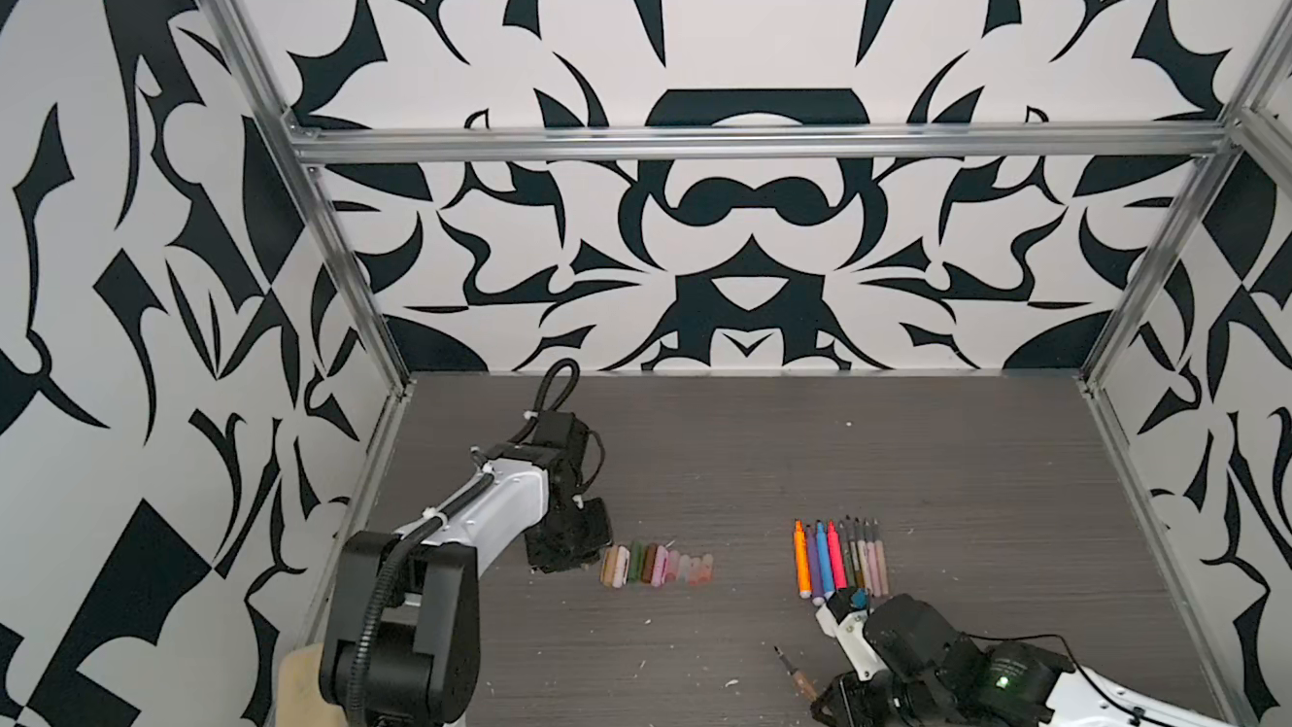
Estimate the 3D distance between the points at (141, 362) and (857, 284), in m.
0.908
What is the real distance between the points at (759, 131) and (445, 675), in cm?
74.8
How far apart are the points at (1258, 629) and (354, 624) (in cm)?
100.8
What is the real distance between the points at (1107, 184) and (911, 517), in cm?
53.5
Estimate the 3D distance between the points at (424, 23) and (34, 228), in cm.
45.4
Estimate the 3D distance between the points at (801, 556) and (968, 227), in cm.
53.7
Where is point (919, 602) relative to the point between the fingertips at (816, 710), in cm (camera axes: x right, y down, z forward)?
6.4, -15.3, -17.1
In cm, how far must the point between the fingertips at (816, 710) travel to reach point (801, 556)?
24.7
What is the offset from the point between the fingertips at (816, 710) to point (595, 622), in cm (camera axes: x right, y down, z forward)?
-26.6, -5.7, 16.6
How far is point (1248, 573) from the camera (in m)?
0.928
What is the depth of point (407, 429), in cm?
121.3
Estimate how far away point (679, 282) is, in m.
1.145
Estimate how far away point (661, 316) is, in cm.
119.3
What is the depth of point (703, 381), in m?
1.259
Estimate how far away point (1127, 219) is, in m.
1.054
